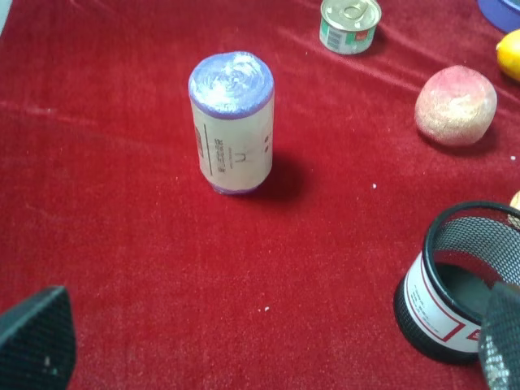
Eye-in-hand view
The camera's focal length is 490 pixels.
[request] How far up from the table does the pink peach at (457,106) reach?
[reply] 6.7 cm.
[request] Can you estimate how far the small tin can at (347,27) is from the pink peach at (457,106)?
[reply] 15.5 cm.
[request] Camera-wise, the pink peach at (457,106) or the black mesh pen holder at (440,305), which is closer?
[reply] The black mesh pen holder.
